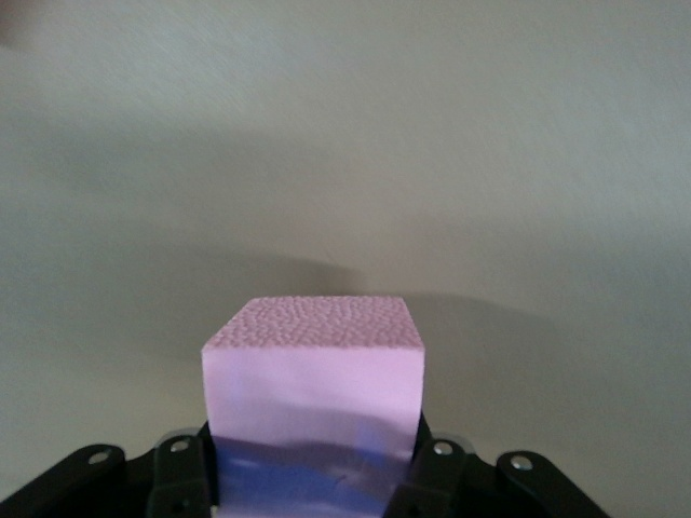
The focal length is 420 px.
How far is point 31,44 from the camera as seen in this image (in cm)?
20.7

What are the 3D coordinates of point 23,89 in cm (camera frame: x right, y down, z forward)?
(-16.7, -9.0, 21.4)

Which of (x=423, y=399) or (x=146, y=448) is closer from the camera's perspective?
(x=423, y=399)

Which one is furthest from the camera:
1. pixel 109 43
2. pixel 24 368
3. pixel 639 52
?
pixel 24 368

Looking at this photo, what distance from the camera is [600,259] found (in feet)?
0.654

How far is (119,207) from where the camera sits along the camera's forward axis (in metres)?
0.224

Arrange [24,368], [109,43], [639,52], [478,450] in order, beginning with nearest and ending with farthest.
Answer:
[639,52]
[109,43]
[478,450]
[24,368]

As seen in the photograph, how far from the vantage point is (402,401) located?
0.113 m

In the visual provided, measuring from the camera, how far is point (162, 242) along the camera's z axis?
0.226m

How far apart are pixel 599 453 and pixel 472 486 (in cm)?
16.5

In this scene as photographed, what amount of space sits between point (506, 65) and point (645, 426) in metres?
0.196

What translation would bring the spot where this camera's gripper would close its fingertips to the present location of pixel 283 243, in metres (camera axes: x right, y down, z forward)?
(-0.024, -0.073, 0.053)

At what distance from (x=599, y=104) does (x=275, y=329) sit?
170 mm

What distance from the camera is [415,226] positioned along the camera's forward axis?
20.7 centimetres

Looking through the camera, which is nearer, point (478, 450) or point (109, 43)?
point (109, 43)

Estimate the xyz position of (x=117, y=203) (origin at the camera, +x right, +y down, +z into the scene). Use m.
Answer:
(-0.124, -0.032, 0.223)

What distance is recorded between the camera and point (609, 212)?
0.194 metres

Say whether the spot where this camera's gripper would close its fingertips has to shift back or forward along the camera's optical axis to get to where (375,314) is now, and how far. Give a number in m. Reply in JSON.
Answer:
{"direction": "back", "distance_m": 0.021}

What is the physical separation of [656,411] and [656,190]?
0.376 feet

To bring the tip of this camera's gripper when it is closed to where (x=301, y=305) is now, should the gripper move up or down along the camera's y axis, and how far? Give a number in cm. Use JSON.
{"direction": "up", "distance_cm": 4.7}

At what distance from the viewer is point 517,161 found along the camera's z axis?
0.634 feet

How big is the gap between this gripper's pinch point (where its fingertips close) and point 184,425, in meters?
0.133

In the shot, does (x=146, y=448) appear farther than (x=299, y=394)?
Yes

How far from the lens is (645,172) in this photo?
188mm

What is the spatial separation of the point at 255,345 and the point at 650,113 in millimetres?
193

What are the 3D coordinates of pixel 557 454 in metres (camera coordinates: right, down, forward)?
(0.115, 0.105, 0.228)

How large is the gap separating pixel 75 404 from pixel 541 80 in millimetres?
318
